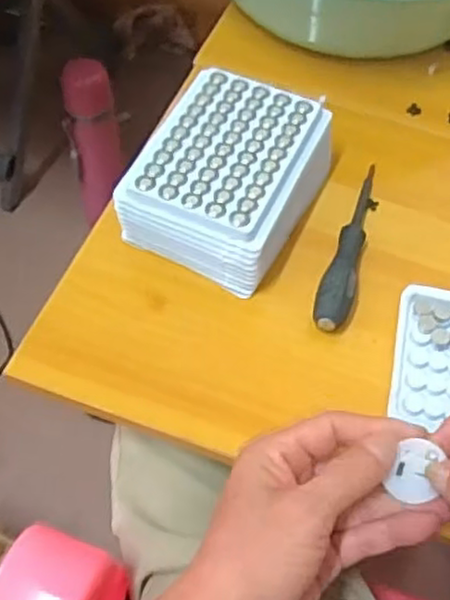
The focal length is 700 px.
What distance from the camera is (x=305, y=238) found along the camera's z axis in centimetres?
46.5

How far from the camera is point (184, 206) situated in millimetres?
409

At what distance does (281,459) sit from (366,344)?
11.8cm

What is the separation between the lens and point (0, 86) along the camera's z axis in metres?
1.210

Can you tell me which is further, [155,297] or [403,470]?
[155,297]

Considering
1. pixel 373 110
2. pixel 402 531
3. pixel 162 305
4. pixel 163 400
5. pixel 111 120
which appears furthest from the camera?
pixel 111 120

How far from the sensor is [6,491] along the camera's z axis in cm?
85.0

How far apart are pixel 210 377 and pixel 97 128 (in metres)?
0.535

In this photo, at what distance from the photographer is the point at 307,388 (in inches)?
16.18

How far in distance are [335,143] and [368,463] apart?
0.867 feet

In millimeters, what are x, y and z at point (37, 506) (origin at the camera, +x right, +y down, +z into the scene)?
(-224, 248, 845)

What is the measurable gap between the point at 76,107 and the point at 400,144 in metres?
0.454

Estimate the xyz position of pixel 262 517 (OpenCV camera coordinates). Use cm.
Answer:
(1.7, 9.6, 30.5)

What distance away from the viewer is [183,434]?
0.390 meters

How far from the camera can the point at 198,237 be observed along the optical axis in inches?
16.33

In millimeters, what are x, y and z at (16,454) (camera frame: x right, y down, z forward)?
(-263, 196, 896)

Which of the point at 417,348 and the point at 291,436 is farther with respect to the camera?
the point at 417,348

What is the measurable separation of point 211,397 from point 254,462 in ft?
0.258

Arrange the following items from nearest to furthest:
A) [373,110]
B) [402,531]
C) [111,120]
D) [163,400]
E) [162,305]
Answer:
1. [402,531]
2. [163,400]
3. [162,305]
4. [373,110]
5. [111,120]

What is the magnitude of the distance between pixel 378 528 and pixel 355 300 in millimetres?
152

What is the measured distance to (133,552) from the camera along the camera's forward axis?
404 mm

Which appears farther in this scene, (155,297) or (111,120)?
(111,120)

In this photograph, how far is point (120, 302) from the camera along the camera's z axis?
43.8 cm
